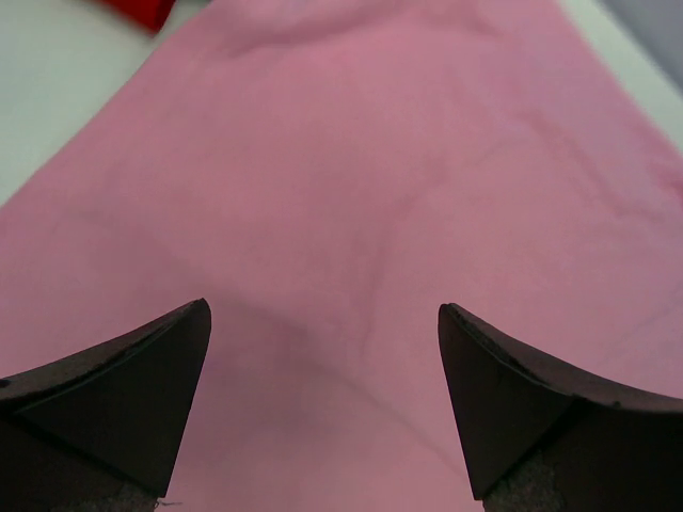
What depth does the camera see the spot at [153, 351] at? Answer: ~105 millimeters
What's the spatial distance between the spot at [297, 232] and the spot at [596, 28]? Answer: ~326 millimeters
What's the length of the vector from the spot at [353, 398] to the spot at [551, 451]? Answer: ~198 millimeters
